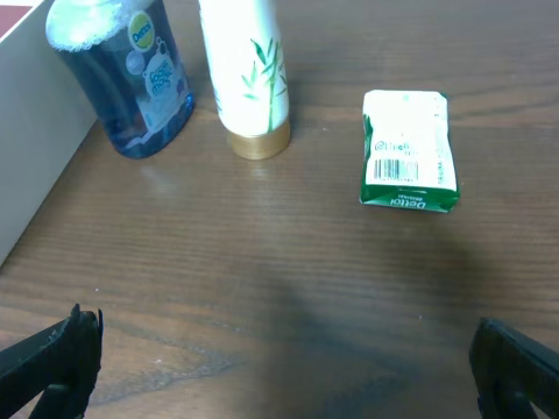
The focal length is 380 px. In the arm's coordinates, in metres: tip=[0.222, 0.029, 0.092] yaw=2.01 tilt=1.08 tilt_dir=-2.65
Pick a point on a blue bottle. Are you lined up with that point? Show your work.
Blue bottle: pixel (110, 36)
Spot straight below the gripper: (306, 413)
Gap right in the picture ≈ -0.102 m
Gap up in the picture ≈ 0.178 m
Picture right, in the arm's axes = (cos(yaw), sin(yaw)) = (cos(2.01), sin(2.01)) = (-0.425, 0.905)
Picture up, in the arm's axes = (-sin(yaw), cos(yaw)) = (-0.905, -0.425)
Move = gap right · picture right + gap up · picture up = -0.102 · (-0.425, 0.905) + 0.178 · (-0.905, -0.425) = (-0.118, -0.168) m
New position = tip + move = (0.222, 0.029) + (-0.118, -0.168) = (0.104, -0.139) m
Distance to move = √((-0.118)² + (-0.168)²) = 0.205 m
Lined up (within 0.02 m)? 0.205 ≥ 0.02, so no
